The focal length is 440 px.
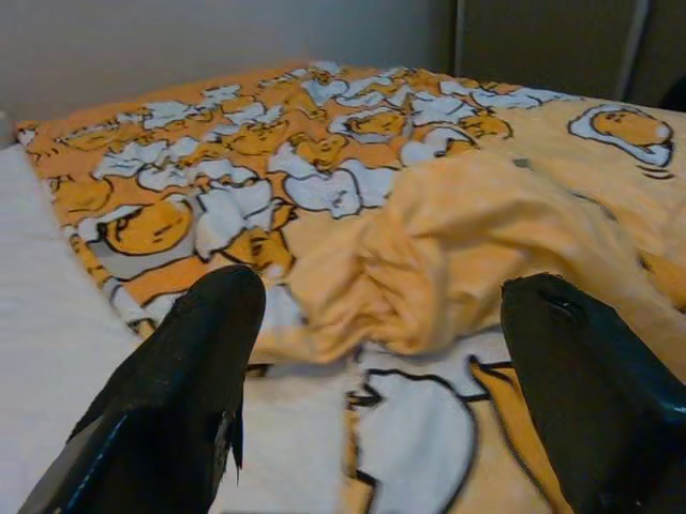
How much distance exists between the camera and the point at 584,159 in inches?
22.22

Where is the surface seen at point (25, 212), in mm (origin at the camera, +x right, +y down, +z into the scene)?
(-487, -69, 658)

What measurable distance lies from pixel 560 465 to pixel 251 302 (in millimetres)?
68

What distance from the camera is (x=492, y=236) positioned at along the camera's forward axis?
13.23 inches

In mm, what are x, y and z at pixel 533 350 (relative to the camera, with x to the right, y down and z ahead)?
(38, 19, 88)

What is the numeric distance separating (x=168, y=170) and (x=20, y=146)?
472 millimetres

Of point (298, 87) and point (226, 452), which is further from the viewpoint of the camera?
point (298, 87)

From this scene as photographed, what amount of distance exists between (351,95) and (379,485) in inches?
32.75

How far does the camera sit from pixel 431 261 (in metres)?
0.336

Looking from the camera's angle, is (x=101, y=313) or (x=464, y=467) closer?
(x=464, y=467)

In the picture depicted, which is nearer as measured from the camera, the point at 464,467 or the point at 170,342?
the point at 170,342

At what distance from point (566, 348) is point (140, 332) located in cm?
40.4

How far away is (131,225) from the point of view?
551 millimetres

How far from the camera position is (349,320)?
34.9 centimetres

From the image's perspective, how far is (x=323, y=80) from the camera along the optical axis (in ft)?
3.443

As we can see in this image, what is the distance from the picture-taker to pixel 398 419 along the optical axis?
0.292m

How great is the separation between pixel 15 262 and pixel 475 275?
54.9 centimetres

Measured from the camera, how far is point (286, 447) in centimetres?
30.0

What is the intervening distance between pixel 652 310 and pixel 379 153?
1.433 feet

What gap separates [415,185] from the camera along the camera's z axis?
36.9 cm

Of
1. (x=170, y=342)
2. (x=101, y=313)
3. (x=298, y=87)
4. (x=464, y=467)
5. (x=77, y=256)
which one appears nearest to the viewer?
(x=170, y=342)

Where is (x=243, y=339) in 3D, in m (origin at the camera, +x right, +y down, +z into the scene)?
(-0.021, 0.017, 0.088)

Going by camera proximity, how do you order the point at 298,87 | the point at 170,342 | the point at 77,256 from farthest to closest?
1. the point at 298,87
2. the point at 77,256
3. the point at 170,342
